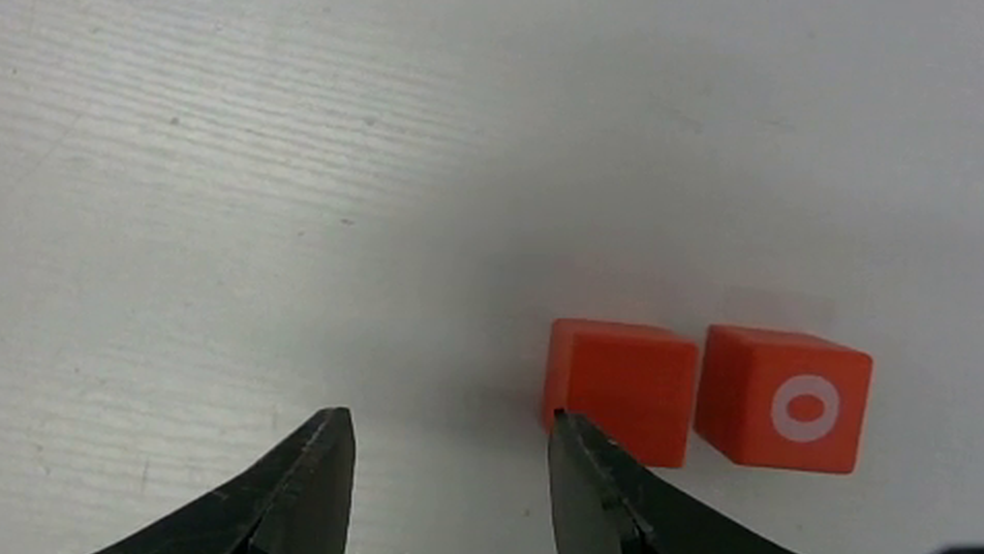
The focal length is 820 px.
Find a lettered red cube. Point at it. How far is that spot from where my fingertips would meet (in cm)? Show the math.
Where the fingertips would meet: pixel (447, 429), depth ~ 14.9 cm
Lettered red cube: pixel (782, 395), depth ~ 18.6 cm
Forward = object depth - fingertip depth = 18.6 - 14.9 = 3.7 cm
Right of the fingertips ~ 7.7 cm
Down from the fingertips ~ -0.2 cm
Total distance = sqrt(forward**2 + right**2 + down**2) = sqrt(3.7**2 + 7.7**2 + (-0.2)**2) = 8.5 cm
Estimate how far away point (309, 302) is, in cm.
20.8
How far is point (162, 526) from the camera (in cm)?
9.2
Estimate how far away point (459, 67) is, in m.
0.202
